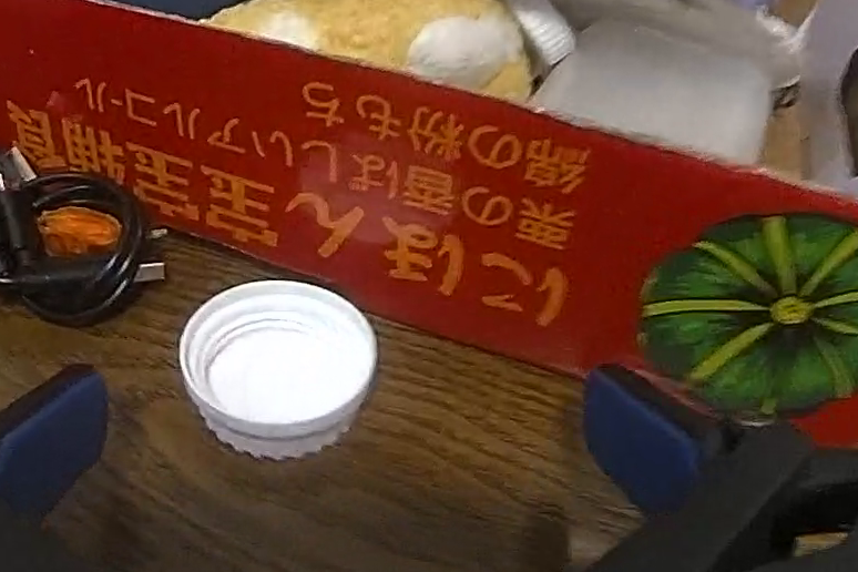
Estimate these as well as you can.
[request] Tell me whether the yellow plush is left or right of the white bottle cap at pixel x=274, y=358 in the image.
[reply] right
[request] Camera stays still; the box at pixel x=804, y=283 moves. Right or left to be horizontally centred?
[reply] left
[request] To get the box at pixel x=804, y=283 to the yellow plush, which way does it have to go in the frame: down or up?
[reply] up
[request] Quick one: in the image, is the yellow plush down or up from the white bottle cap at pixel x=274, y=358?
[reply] up
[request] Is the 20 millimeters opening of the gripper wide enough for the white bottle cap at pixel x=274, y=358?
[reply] nope
